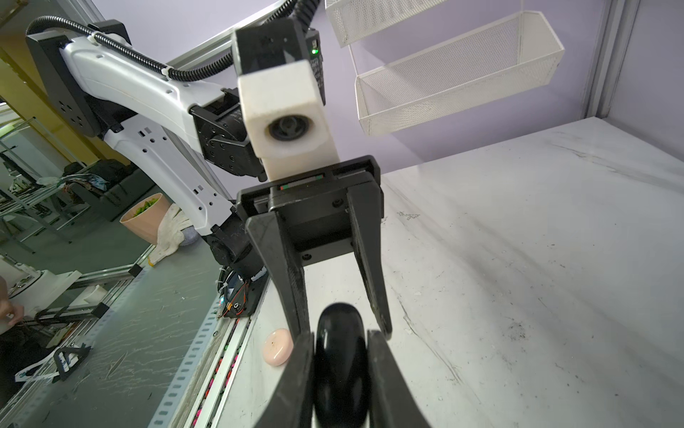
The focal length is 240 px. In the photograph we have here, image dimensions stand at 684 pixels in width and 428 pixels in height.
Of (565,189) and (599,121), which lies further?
(599,121)

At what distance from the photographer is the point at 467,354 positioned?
28.7cm

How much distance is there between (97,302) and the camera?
2.171ft

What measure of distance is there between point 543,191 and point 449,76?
0.279 meters

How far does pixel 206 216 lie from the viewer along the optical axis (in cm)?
40.9

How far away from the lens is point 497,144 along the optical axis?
0.562 meters

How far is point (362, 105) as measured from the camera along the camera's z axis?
0.520 m

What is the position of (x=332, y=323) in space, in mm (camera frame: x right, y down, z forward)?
(-2, 42, 94)

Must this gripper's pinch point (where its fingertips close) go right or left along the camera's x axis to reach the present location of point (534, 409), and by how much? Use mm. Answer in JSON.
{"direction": "right", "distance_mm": 192}

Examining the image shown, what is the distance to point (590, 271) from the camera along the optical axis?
30.3cm

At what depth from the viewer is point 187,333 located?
47.5 centimetres

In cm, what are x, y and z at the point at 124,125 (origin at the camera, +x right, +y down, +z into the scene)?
(-29.9, -10.9, 33.6)

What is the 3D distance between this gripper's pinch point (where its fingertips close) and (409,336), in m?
0.272

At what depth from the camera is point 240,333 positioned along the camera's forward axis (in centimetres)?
43.3

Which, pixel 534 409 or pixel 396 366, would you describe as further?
pixel 534 409

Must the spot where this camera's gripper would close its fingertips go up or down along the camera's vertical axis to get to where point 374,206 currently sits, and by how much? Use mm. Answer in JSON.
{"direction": "up", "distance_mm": 52}

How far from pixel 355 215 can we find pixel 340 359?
0.248ft

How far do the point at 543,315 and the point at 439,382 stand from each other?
14.7 centimetres

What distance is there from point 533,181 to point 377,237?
0.460m

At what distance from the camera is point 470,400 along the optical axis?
25.6 centimetres

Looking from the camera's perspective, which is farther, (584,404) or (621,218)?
(621,218)

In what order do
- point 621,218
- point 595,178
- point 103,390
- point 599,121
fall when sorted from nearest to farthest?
1. point 621,218
2. point 595,178
3. point 103,390
4. point 599,121

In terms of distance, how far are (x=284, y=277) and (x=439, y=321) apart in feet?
0.912

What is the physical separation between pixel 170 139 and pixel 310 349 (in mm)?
421

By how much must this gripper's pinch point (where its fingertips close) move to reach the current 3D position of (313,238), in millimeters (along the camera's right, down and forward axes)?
(-19, -30, 91)

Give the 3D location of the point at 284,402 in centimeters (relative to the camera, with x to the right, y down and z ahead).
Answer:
(-1.4, 4.7, 6.2)

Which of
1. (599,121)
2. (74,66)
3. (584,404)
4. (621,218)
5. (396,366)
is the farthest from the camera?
(599,121)
